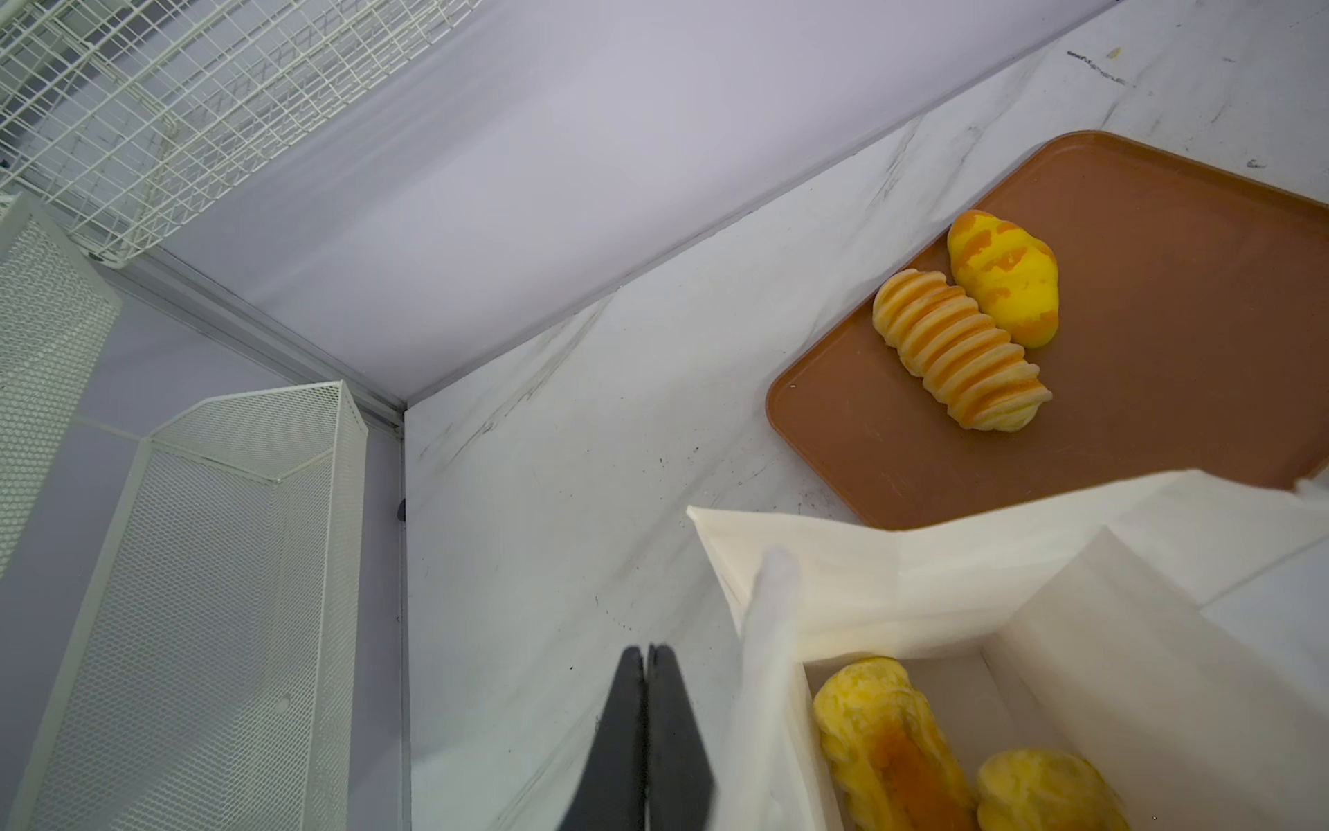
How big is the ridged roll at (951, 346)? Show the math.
Actual span ≈ 14.4 cm
Edges: (886, 281), (1027, 422)
Span in pixels = √((1027 - 886)² + (422 - 281)²) = 199 px
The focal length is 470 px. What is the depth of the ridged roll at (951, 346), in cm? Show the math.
Distance = focal length × actual span / span in pixels = 470 × 14.4 / 199 = 34.0 cm
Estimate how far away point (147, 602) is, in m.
0.305
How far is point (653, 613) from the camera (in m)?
0.387
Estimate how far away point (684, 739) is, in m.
0.069
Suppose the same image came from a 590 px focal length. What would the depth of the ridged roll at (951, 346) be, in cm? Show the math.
Distance = focal length × actual span / span in pixels = 590 × 14.4 / 199 = 42.7 cm
